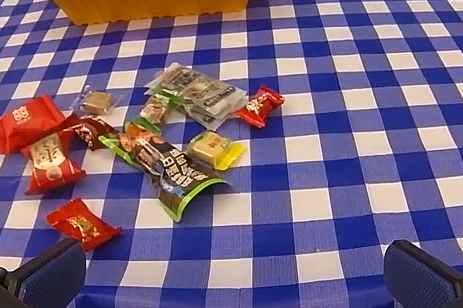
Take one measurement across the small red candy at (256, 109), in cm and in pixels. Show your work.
Real size ~ 3.5 cm
Endpoints: (247, 122), (272, 90)
Apparent size = sqrt((272 - 247)**2 + (122 - 90)**2) = 41 px
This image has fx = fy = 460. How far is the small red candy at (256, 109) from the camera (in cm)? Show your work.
Depth = focal length * real size / apparent size = 460 * 3.5 / 41 = 39.3 cm
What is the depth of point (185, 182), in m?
0.32
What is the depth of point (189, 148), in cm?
36.1
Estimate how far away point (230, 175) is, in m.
0.35
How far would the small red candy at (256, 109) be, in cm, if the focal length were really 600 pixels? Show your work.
Depth = focal length * real size / apparent size = 600 * 3.5 / 41 = 51.2 cm
